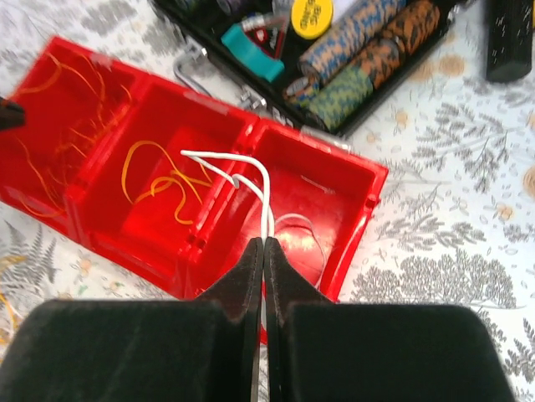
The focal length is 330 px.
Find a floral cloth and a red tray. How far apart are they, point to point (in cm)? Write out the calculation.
Floral cloth: at (450, 234), depth: about 32.8 cm
Red tray: at (323, 183), depth: about 34.2 cm
Gap across the image: about 13.6 cm
Depth gap = 34.2 - 32.8 = 1.4 cm
Total distance = sqrt(gap across the image^2 + depth gap^2) = sqrt(13.6^2 + 1.4^2) = 13.7 cm
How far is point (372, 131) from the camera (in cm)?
36.2
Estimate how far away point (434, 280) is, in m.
0.32
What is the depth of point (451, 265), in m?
0.32
